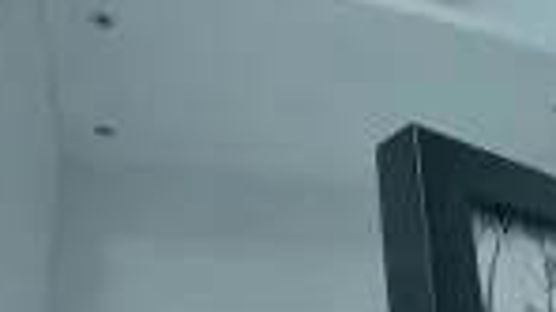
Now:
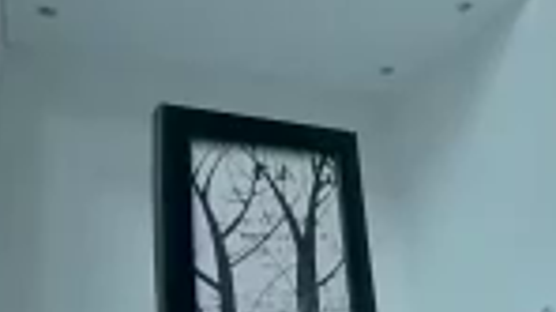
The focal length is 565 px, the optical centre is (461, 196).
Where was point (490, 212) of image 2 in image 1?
out of view
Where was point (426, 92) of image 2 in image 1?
hidden
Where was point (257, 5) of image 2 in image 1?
[329, 119]
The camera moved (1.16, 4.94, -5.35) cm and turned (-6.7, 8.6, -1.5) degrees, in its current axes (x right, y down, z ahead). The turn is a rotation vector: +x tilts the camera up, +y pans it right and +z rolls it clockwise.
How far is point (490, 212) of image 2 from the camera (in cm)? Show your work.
Match in image 1: out of view, so can't triangulate
Estimated depth ≈ 51.2 cm
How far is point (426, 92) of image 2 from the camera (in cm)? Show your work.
Match in image 1: hidden, so can't triangulate
Estimated depth ≈ 58.6 cm
